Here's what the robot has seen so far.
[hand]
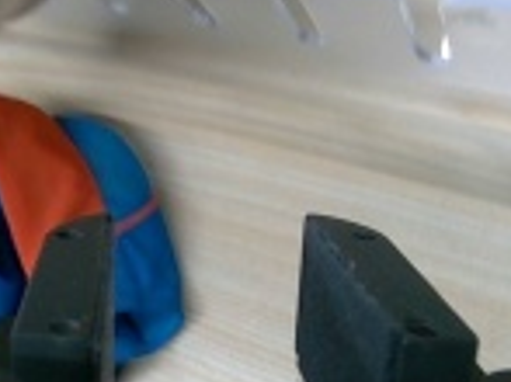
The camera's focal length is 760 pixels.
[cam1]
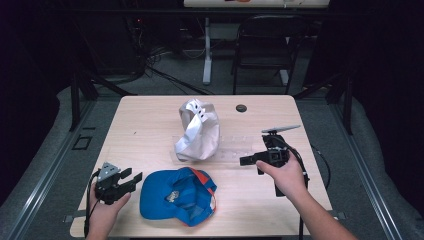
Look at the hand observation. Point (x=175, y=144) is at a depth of 0.287 metres.
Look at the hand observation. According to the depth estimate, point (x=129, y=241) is 0.260 metres from the camera.
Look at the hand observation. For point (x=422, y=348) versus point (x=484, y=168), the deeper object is point (x=484, y=168).
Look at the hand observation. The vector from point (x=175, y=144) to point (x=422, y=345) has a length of 0.221 metres.
